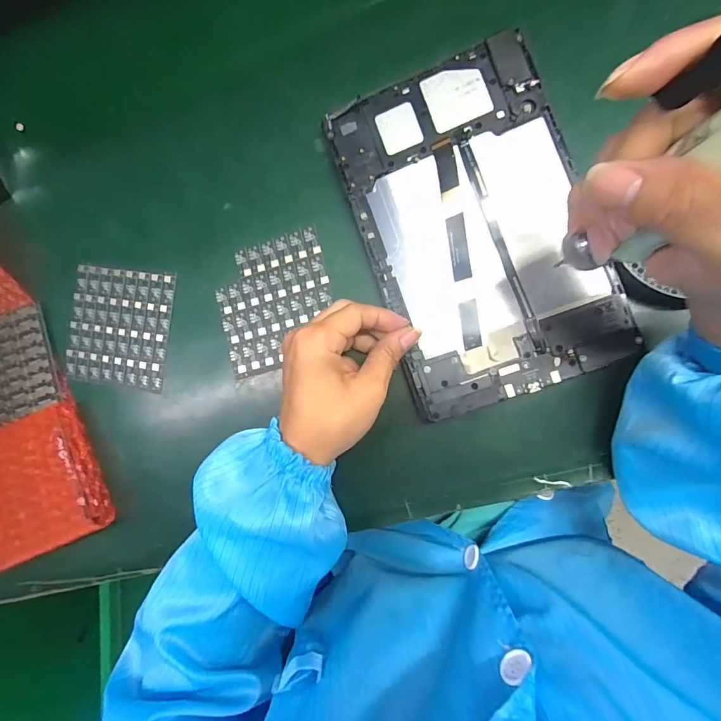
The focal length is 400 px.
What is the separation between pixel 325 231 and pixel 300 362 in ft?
0.411

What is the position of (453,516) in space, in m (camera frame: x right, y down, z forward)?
(0.094, 0.156, 0.404)

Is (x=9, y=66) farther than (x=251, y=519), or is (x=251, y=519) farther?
(x=9, y=66)

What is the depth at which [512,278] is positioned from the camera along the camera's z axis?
282 millimetres

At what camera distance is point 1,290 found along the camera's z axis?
358 mm

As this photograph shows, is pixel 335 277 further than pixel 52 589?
No

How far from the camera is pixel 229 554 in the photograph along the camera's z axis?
9.59 inches

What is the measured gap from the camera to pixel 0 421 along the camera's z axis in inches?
14.23

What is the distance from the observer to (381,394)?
0.257m

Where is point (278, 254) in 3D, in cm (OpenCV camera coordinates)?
(-6.6, -8.5, 32.4)

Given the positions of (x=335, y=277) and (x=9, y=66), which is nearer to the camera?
(x=335, y=277)

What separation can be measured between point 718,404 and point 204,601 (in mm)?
306

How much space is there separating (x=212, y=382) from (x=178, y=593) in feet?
1.469

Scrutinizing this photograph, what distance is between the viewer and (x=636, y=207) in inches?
5.50

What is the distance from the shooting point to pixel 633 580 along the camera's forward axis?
0.972 ft

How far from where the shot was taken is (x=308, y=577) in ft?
0.871

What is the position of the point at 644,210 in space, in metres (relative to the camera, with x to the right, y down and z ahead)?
(0.097, -0.052, 0.138)

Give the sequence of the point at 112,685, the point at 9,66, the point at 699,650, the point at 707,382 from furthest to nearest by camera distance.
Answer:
the point at 9,66
the point at 112,685
the point at 699,650
the point at 707,382

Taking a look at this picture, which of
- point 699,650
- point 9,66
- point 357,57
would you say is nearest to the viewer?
point 699,650

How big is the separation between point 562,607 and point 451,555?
0.336 feet

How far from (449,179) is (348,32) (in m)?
0.159

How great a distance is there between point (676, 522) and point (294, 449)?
25.3cm

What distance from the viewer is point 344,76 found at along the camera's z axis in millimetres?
327
